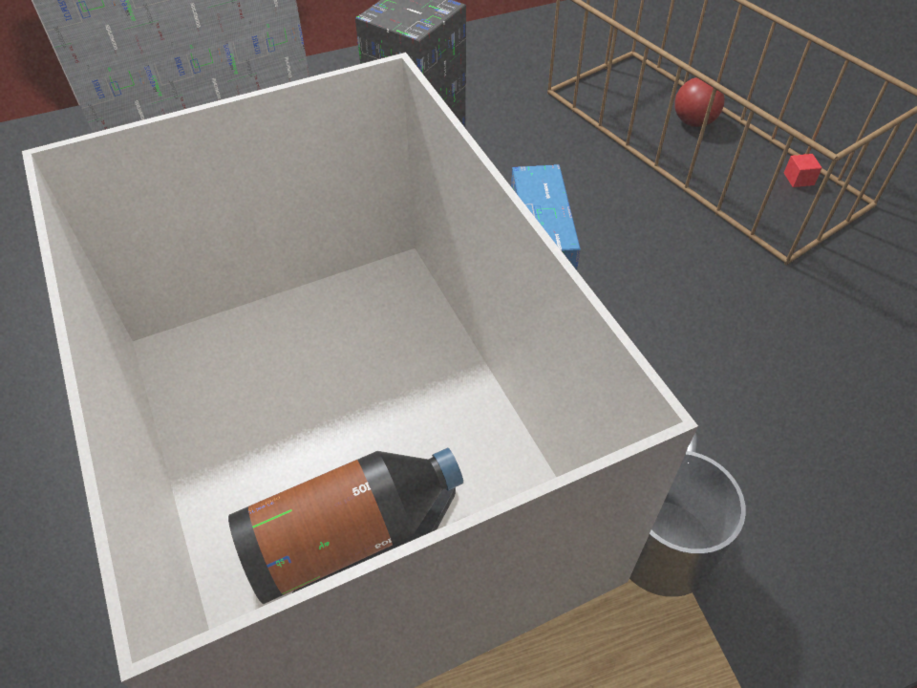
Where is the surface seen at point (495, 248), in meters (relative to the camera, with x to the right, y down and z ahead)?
(0.028, -0.072, 0.580)

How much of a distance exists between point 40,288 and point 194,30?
1.018 feet

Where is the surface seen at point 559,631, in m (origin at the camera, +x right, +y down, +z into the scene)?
(0.073, 0.209, 0.556)

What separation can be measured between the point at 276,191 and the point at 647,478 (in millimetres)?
413

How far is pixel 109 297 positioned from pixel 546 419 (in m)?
0.396

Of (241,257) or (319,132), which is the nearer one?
(319,132)

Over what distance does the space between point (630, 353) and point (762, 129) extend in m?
0.619

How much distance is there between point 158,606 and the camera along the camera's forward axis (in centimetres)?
42.2

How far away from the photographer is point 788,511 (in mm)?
616

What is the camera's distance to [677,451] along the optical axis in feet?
1.381

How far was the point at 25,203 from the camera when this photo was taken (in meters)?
0.849

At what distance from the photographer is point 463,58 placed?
0.753 meters

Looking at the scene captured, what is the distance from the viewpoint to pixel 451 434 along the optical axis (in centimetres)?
65.7

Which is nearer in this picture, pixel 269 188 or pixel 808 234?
pixel 269 188

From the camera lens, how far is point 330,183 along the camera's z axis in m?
0.688

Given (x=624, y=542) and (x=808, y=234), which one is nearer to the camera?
(x=624, y=542)

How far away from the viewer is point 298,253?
0.732 metres

